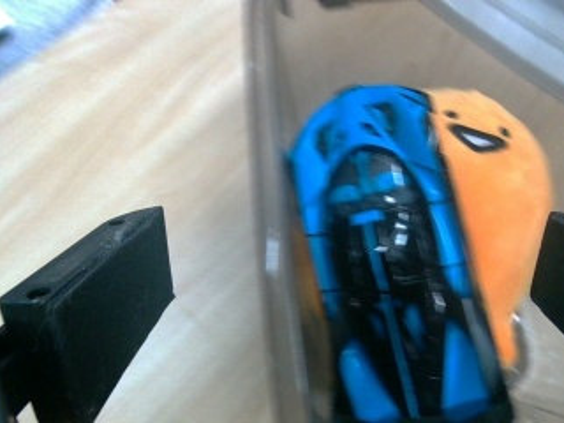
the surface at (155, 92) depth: 32 cm.
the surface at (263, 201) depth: 28 cm.
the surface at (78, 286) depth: 7 cm.
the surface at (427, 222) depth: 14 cm.
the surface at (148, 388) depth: 24 cm.
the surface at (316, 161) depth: 17 cm.
